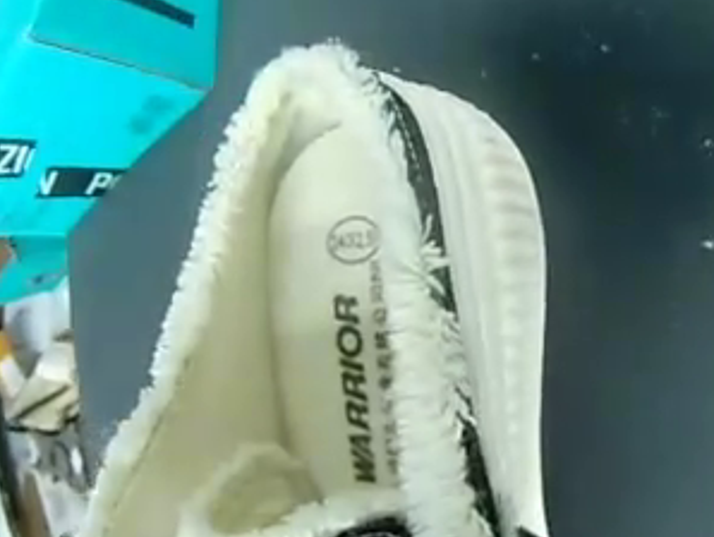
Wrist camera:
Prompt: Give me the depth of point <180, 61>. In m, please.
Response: 0.325

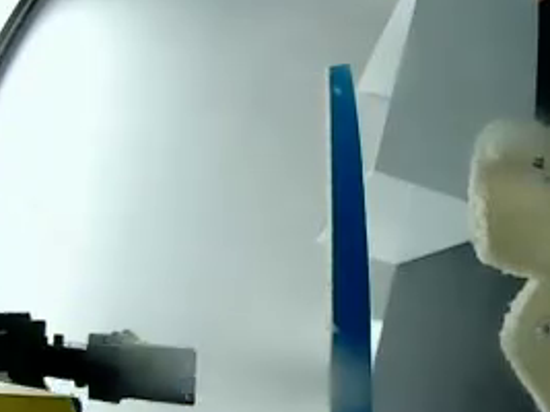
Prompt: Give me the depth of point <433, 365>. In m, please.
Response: 0.426

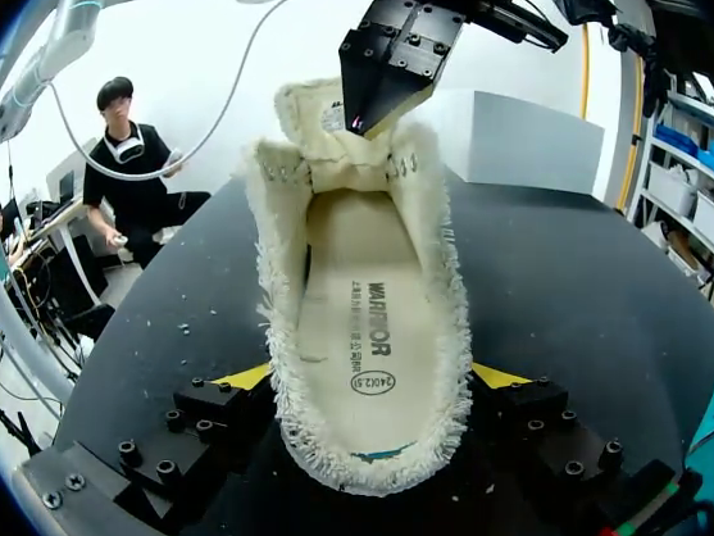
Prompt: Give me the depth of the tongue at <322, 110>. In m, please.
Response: 0.169

